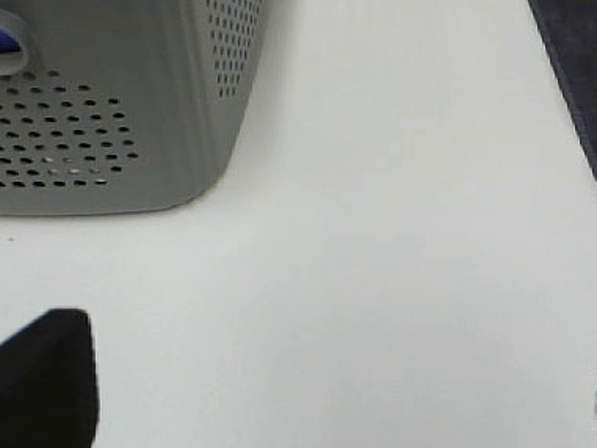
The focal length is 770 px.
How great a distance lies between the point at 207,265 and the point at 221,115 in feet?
0.272

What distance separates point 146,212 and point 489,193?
0.646ft

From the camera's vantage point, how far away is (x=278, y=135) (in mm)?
475

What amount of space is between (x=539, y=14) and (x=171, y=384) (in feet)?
1.150

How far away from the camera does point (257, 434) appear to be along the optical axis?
372 millimetres

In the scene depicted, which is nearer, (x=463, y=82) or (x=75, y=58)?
(x=75, y=58)

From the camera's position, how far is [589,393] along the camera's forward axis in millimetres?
373

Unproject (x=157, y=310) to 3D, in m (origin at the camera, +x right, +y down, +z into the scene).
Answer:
(-0.072, 0.044, 0.411)

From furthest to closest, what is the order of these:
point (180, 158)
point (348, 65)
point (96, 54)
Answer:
point (348, 65), point (180, 158), point (96, 54)

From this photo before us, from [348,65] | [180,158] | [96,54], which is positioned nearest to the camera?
[96,54]

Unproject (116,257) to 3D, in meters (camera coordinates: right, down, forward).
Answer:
(-0.098, 0.018, 0.430)

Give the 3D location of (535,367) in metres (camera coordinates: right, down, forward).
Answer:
(0.116, 0.070, 0.382)

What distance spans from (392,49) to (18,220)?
257 millimetres

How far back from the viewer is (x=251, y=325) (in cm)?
40.3

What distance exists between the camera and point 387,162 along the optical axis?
459 millimetres

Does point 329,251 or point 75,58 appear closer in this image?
point 75,58

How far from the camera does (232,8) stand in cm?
41.5

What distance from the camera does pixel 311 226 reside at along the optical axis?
436mm

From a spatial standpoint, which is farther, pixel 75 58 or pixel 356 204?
pixel 356 204

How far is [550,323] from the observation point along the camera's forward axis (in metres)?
0.395

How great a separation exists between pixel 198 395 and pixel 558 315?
7.28 inches

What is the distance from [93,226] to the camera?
1.450 ft

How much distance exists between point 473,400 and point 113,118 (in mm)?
218
